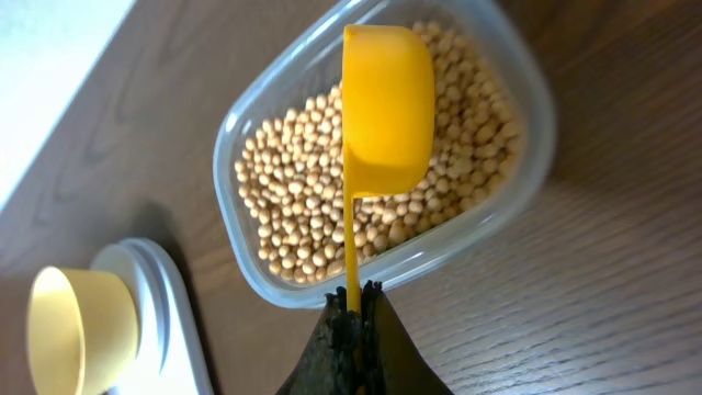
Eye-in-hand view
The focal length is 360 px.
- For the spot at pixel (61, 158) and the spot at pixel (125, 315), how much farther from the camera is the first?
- 22 centimeters
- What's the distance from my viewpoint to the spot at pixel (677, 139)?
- 15 centimeters
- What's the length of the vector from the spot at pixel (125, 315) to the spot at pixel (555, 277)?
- 32 centimeters
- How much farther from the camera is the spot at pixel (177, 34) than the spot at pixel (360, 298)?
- 27 centimeters
